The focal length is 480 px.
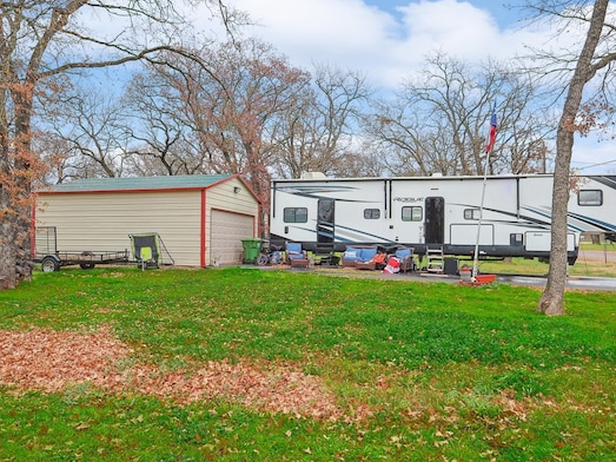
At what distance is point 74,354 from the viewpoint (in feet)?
20.7

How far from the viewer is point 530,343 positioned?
6.94 meters

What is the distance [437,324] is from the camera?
799 centimetres

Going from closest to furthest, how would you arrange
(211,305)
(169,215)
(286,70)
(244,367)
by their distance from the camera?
(244,367)
(211,305)
(169,215)
(286,70)

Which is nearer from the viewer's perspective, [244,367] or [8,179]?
[244,367]

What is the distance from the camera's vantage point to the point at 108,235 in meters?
18.8

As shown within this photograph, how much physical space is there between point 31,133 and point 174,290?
5.52 meters

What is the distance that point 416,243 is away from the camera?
1777 cm

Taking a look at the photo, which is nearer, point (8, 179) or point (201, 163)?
point (8, 179)

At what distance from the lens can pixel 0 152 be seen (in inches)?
453

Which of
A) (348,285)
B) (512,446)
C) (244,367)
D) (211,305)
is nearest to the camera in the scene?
(512,446)

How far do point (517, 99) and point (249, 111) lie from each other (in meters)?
16.8

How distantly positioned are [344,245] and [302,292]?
733cm

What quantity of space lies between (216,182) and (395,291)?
30.7 feet

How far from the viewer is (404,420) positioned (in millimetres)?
4545

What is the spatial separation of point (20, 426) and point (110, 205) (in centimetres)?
1573

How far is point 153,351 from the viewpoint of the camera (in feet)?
21.3

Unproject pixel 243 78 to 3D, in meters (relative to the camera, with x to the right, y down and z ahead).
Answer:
(-4.09, -9.61, 30.05)

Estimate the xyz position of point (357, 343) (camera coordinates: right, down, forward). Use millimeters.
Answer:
(707, 1619, 6998)

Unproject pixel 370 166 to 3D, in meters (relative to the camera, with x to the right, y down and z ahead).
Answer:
(5.00, -5.18, 39.08)

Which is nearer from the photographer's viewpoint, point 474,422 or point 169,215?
point 474,422

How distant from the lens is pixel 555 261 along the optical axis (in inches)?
372

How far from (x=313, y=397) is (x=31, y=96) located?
33.8 feet
